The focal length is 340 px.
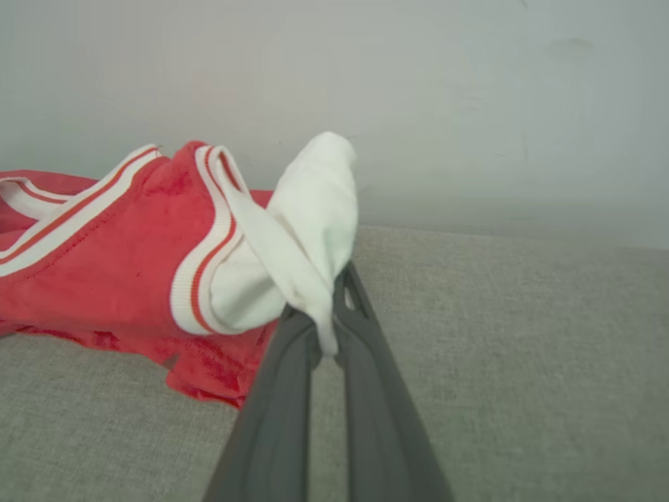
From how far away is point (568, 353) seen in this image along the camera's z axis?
16.7 centimetres

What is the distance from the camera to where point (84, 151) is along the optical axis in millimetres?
356

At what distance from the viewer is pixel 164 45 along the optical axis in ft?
0.88

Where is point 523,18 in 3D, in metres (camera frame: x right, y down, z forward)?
(0.136, -0.168, 0.240)

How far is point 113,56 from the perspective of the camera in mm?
276

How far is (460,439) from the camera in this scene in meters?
0.14

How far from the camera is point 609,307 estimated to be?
0.19 meters

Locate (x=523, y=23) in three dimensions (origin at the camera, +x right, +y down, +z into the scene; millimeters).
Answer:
(137, -165, 242)

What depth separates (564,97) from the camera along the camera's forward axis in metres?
0.28

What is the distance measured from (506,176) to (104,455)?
1.268 ft

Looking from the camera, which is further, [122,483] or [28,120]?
[28,120]

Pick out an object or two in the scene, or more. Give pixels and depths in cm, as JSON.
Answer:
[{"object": "pale wall", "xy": [507, 105], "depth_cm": 29.0}]

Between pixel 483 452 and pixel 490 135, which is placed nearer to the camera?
pixel 483 452

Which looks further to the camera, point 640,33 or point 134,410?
point 640,33

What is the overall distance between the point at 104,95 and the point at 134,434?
30.8 cm

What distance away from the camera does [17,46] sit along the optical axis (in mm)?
271

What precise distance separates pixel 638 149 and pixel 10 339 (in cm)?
49.2

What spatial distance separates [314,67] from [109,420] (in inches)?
10.76
